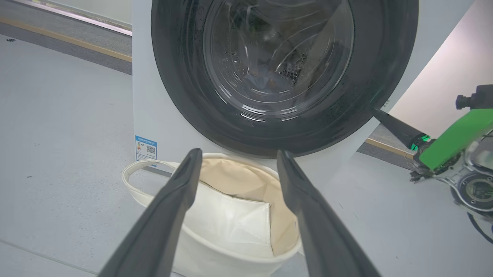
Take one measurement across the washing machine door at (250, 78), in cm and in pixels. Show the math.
Physical size ≈ 47.1 cm
Endpoints: (161, 78), (399, 78)
Apparent size = 399 - 161 = 238 px
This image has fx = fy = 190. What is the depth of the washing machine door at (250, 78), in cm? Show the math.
Depth = focal length * physical size / apparent size = 190 * 47.1 / 238 = 37.6 cm
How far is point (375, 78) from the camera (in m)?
0.356
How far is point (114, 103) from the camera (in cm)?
90.5
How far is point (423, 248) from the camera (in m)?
0.718
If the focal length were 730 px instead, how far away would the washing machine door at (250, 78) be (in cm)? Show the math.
Depth = focal length * physical size / apparent size = 730 * 47.1 / 238 = 144.5 cm
